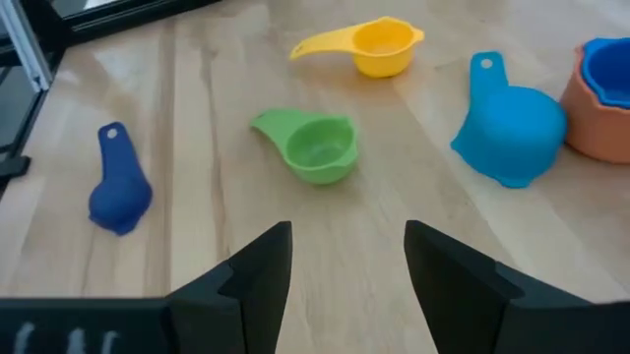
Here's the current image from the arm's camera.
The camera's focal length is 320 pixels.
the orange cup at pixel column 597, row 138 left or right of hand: Right
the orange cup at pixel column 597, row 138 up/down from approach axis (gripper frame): 5 millimeters up
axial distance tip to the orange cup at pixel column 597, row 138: 124 millimeters
